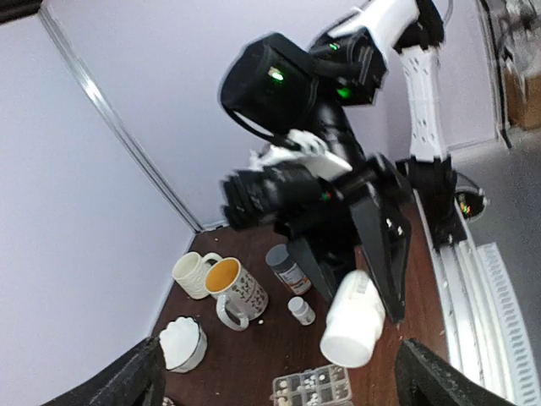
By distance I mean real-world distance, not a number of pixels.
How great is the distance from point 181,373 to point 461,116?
88.5cm

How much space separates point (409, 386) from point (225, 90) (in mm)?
226

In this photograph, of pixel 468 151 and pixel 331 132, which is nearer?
pixel 331 132

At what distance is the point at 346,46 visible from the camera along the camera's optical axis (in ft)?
0.778

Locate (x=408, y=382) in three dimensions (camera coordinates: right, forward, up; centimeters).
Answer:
(4.7, 8.3, -6.2)

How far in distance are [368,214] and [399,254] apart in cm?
5.2

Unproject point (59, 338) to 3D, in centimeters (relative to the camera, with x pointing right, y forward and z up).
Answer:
(-51.2, 48.6, -29.8)

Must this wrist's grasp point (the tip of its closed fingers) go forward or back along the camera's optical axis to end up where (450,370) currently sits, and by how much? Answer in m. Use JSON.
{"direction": "back", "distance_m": 0.027}

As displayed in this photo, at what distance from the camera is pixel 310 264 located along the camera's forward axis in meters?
0.197

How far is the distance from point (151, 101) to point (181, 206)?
38.4 centimetres

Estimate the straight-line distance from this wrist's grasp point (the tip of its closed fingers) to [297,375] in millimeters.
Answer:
406

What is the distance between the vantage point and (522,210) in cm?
45.3

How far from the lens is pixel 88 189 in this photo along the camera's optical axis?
0.667 metres

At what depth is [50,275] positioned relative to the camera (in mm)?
514

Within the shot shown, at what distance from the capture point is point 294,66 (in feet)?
0.653

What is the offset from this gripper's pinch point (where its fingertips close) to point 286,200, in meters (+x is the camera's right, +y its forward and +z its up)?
(0.003, 0.039, 0.058)

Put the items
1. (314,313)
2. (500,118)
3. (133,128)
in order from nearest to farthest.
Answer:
(314,313) → (500,118) → (133,128)

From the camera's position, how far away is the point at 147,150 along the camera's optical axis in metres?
0.858

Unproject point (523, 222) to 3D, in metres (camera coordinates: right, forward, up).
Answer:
(0.502, 0.434, -0.021)

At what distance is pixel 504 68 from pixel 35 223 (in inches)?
45.38

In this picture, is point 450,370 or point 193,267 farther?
point 193,267

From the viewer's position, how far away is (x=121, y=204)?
76.2cm

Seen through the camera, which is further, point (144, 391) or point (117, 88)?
point (117, 88)

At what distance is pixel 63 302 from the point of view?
0.527 metres

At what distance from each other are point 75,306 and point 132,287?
192 mm

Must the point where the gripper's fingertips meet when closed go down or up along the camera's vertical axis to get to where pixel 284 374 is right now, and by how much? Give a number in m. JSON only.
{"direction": "down", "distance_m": 0.231}

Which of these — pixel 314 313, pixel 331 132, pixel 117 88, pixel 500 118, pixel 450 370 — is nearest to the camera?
pixel 450 370
